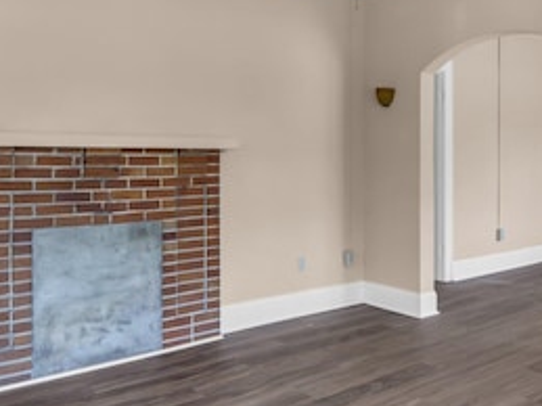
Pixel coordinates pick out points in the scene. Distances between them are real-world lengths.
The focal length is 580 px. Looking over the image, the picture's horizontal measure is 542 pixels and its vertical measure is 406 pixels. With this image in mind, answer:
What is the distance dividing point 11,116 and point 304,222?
87.8 inches

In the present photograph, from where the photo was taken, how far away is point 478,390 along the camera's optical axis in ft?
10.2

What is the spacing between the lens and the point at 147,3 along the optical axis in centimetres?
369

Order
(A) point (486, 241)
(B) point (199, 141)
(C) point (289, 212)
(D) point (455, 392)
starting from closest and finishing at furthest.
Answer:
(D) point (455, 392), (B) point (199, 141), (C) point (289, 212), (A) point (486, 241)

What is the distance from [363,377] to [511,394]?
0.78m

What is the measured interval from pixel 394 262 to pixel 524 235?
93.5 inches

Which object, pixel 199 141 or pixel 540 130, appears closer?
pixel 199 141

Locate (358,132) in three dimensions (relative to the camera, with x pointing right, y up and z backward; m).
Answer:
(0.76, 0.61, -4.86)

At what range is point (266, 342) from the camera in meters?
3.97

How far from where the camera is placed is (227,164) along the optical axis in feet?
13.6

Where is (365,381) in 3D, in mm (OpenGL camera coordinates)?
(528, -968, -3264)

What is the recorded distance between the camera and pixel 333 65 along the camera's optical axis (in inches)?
184

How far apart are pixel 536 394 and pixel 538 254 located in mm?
3748

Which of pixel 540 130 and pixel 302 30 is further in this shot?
pixel 540 130

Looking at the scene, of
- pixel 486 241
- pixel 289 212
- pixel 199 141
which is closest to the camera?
pixel 199 141

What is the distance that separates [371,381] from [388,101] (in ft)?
7.30

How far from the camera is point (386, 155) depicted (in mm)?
4675

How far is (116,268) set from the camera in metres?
3.60

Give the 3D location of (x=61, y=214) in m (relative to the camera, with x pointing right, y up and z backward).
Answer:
(-1.18, -0.05, -3.41)

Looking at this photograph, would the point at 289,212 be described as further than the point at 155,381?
Yes

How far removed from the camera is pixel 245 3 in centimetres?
413

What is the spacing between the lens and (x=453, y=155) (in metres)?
5.50

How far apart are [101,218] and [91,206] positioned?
0.33 ft
